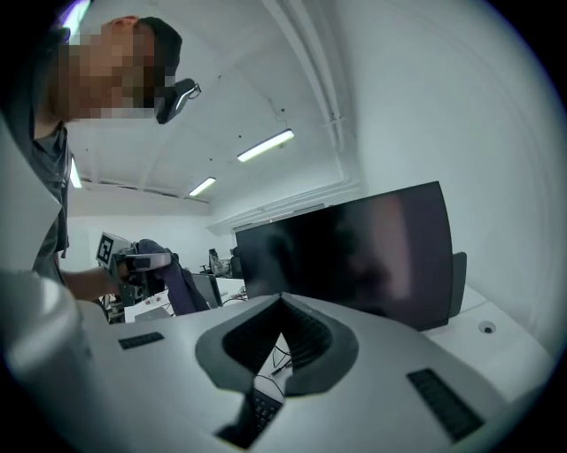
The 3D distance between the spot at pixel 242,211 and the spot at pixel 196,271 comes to two hundred thirty-four centimetres.
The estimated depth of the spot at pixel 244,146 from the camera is two hundred sixty-nine centimetres.
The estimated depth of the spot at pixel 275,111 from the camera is one hundred ninety-two centimetres.
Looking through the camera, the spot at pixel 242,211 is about three hundred eighty-eight centimetres away.
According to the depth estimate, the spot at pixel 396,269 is twenty-four centimetres from the camera.
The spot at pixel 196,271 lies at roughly three hundred fifty-five centimetres from the camera.
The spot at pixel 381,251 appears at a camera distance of twenty-six centimetres.
